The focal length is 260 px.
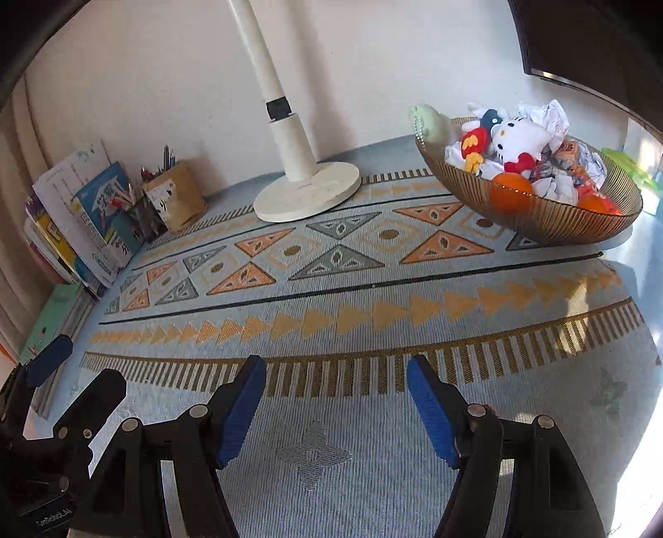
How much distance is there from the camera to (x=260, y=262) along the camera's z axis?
0.870ft

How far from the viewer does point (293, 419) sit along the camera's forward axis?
144 millimetres

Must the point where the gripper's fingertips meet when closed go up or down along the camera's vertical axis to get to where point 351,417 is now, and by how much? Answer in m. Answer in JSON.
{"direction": "down", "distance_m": 0.036}

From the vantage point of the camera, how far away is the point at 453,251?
20.4 centimetres

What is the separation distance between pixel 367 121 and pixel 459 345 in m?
0.373

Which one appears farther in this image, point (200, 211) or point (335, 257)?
point (200, 211)

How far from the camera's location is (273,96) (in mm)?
264

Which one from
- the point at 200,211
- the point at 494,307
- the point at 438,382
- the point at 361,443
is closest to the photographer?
the point at 438,382

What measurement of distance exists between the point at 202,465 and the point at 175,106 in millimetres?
538

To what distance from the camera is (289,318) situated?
20.1cm

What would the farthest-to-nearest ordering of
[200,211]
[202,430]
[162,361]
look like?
[200,211], [162,361], [202,430]

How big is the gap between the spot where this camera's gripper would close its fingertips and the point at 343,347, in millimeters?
42

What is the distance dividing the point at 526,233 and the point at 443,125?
0.142m

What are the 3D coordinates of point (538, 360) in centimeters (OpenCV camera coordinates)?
(13.1, 4.3, 12.1)

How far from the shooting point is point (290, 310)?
0.207 m

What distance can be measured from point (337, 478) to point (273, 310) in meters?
0.142

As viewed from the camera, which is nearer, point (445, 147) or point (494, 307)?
point (494, 307)

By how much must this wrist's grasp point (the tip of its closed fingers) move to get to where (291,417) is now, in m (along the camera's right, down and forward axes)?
(-0.028, 0.041, 0.016)

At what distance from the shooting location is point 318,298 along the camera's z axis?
0.683 ft

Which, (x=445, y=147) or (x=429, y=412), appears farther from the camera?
(x=445, y=147)

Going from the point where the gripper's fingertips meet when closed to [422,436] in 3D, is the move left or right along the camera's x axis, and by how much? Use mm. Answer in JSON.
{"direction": "right", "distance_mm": 47}

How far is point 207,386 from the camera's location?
0.176 metres

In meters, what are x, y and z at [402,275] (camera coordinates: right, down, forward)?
(0.054, -0.015, 0.201)

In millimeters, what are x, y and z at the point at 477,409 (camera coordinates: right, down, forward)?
(49, 40, 72)

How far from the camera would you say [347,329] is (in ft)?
0.592

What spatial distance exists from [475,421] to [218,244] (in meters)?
0.350

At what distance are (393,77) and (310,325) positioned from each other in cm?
38.6
